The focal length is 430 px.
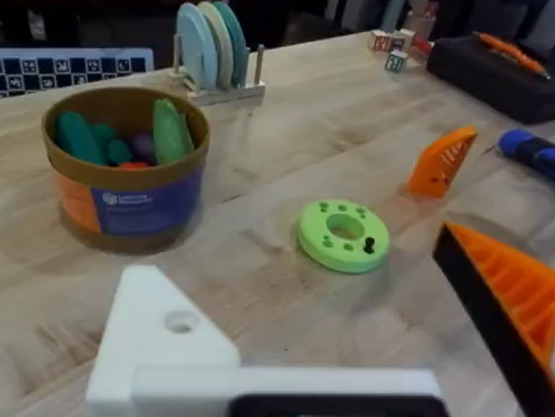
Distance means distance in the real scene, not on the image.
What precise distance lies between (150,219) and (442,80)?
68.8cm

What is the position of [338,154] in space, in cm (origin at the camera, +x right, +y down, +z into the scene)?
(7.7, -6.9, 57.2)

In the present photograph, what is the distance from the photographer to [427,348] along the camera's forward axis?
0.362m

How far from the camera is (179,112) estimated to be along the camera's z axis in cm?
41.0

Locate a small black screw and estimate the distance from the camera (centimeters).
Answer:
(370, 244), 41.1 centimeters

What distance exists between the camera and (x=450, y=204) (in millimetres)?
529

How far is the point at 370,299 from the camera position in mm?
390

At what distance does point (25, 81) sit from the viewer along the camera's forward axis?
4.598ft

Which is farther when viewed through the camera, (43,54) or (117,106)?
(43,54)

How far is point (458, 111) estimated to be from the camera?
2.454 ft

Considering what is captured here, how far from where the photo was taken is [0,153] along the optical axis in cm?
44.9

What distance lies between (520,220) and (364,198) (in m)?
0.186

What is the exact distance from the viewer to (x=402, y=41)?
0.922 metres

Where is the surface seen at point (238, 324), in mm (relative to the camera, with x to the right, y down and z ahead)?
(-32, 92, 342)

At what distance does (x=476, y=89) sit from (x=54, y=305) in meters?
0.752

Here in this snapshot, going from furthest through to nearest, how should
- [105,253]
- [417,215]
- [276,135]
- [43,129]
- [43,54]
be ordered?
[43,54] → [276,135] → [417,215] → [105,253] → [43,129]

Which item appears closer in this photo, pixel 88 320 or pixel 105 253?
pixel 88 320

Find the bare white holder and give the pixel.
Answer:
(162,341)

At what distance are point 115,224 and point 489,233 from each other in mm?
396
